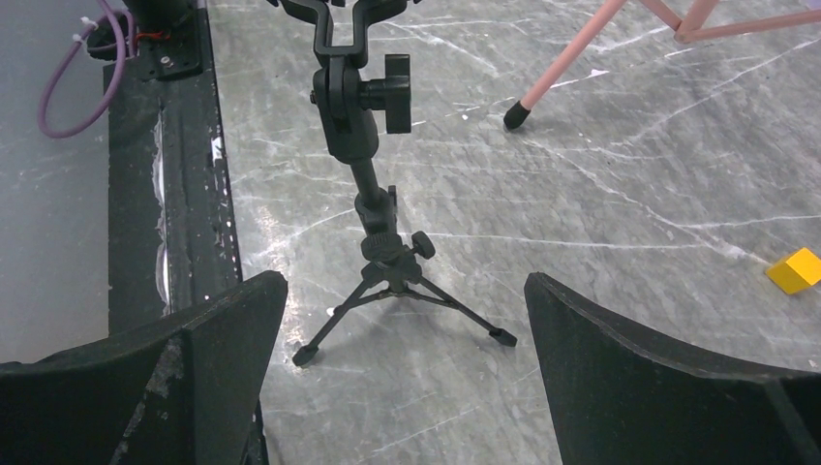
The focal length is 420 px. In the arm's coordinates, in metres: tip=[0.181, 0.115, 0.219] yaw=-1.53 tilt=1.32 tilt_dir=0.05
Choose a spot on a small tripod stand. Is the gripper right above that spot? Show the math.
Small tripod stand: at (346, 96)
Going straight down, the gripper lands at: (423, 367)
Offset right in the image ~ -0.019 m
Offset up in the image ~ 0.061 m
Image right, in the arm's axes = (cos(yaw), sin(yaw)) = (cos(-1.53), sin(-1.53)) = (0.041, -0.999)
Image up, in the arm's axes = (-sin(yaw), cos(yaw)) = (0.999, 0.041)
Move = offset right * image right + offset up * image up = -0.019 * (0.041, -0.999) + 0.061 * (0.999, 0.041) = (0.060, 0.021) m
Target = tip + move = (0.181, 0.115) + (0.060, 0.021) = (0.241, 0.136) m
Length of the move = sqrt(0.060**2 + 0.021**2) = 0.064 m
Lined up (within 0.02 m)? 0.064 >= 0.02, so no
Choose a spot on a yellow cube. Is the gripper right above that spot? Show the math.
Yellow cube: at (794, 273)
Going straight down, the gripper lands at: (423, 367)
Offset right in the image ~ 0.306 m
Offset up in the image ~ 0.068 m
Image right, in the arm's axes = (cos(yaw), sin(yaw)) = (cos(-1.53), sin(-1.53)) = (0.041, -0.999)
Image up, in the arm's axes = (-sin(yaw), cos(yaw)) = (0.999, 0.041)
Move = offset right * image right + offset up * image up = 0.306 * (0.041, -0.999) + 0.068 * (0.999, 0.041) = (0.080, -0.303) m
Target = tip + move = (0.181, 0.115) + (0.080, -0.303) = (0.261, -0.188) m
Length of the move = sqrt(0.080**2 + (-0.303)**2) = 0.313 m
Lined up (within 0.02 m)? 0.313 >= 0.02, so no
